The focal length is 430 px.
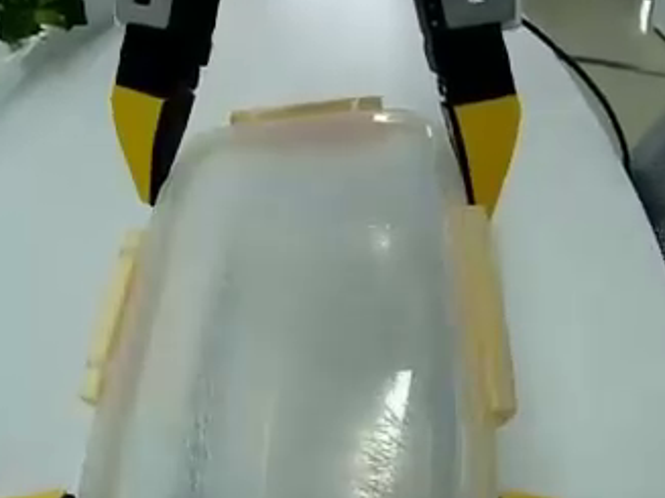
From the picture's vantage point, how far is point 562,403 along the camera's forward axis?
154 mm

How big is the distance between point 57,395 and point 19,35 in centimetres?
61.7

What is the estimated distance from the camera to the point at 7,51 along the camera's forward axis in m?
0.578

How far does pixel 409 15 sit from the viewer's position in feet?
1.233

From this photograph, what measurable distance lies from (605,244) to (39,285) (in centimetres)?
34.1

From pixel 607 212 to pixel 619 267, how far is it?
0.122 feet

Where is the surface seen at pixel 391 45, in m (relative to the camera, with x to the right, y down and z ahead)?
(0.052, -0.175, 0.339)

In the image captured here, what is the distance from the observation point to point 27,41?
591mm

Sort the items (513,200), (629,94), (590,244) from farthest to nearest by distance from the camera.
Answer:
(629,94)
(513,200)
(590,244)

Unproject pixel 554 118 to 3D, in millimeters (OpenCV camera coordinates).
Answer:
(153, -93, 260)

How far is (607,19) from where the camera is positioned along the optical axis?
1981 mm

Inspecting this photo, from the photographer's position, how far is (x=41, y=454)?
0.168 metres

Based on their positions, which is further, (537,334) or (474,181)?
(537,334)

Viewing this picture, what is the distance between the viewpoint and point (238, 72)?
1.141 feet

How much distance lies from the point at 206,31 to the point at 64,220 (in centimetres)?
21.2

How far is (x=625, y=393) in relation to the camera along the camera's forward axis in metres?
0.150

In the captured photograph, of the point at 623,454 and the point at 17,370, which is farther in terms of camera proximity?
the point at 17,370

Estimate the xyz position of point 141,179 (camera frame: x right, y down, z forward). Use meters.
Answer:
(-0.072, -0.028, 0.152)

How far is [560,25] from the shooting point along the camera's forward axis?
1.919 meters

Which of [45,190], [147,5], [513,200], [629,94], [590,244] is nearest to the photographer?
[147,5]

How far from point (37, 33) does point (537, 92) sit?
71.2cm

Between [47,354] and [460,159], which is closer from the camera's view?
[460,159]

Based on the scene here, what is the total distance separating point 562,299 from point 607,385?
46mm
